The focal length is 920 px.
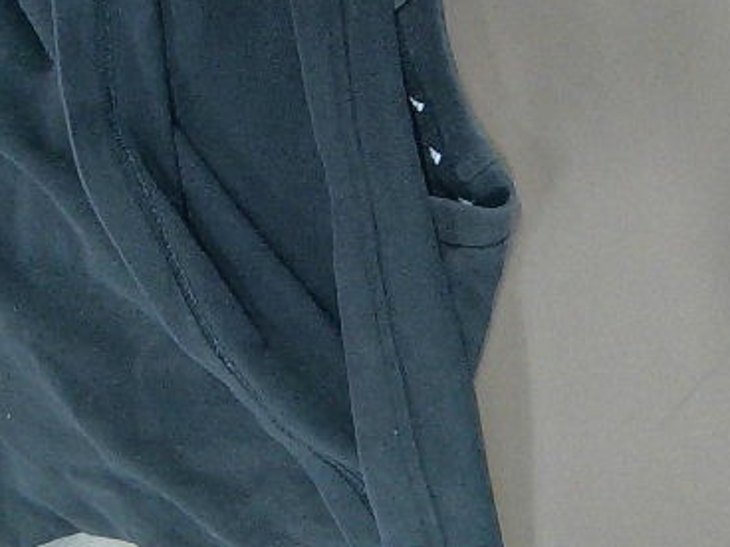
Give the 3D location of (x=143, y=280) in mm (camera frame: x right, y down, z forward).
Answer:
(-87, 3, 356)

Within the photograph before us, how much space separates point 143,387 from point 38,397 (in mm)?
72

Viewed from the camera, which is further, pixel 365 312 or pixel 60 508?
pixel 60 508

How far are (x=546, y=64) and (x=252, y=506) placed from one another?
0.22m

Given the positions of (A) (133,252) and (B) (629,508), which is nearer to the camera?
(B) (629,508)

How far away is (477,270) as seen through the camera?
12.61 inches

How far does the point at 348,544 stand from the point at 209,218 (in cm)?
14.2

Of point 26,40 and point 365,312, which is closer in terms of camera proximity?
point 365,312

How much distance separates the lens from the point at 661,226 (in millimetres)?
295

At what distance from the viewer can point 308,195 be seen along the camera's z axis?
346 millimetres

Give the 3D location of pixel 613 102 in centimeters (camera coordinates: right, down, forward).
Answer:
(7.7, -5.3, 29.0)

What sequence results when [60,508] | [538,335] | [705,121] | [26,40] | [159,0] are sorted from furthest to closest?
[60,508], [26,40], [159,0], [538,335], [705,121]

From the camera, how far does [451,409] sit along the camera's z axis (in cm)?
33.3

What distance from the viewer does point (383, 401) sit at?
0.34 meters

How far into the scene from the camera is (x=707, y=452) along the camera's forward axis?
309 mm

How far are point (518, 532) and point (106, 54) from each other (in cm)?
24.3

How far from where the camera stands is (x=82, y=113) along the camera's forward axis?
35.4 centimetres

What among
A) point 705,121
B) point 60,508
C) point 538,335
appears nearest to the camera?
point 705,121

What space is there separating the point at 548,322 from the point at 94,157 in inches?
7.23

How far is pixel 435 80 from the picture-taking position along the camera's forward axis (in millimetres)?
308

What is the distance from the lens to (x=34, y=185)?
404 mm

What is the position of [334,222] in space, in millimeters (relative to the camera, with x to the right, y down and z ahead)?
(-11, -19, 338)

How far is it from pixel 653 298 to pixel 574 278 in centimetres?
2.5
